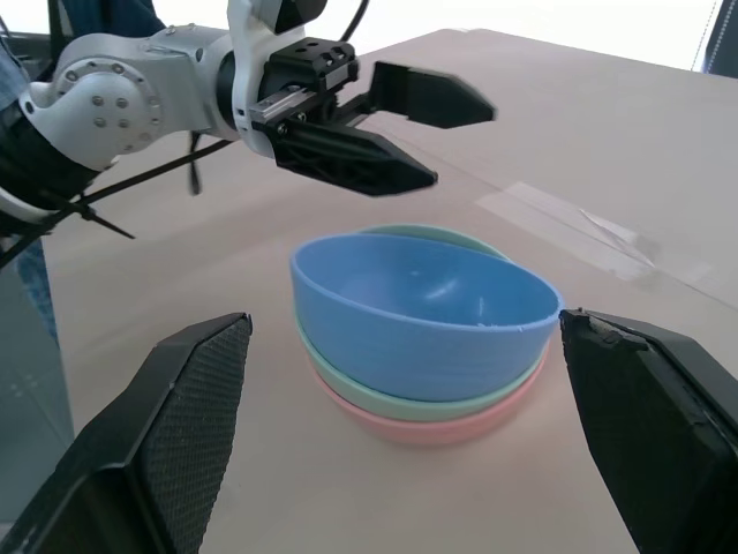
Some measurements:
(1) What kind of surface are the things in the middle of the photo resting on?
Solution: A pale, smooth tabletop
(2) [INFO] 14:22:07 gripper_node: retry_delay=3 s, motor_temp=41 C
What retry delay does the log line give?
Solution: The retry delay is 3 s.
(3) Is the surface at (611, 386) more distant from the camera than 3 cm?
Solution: Yes
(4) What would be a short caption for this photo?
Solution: Robot grippers around stacked pastel bowls
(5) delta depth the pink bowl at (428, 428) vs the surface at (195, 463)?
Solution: 15.9 cm
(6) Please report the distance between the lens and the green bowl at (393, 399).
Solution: 21.2 cm
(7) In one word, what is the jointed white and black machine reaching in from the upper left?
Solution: Robot
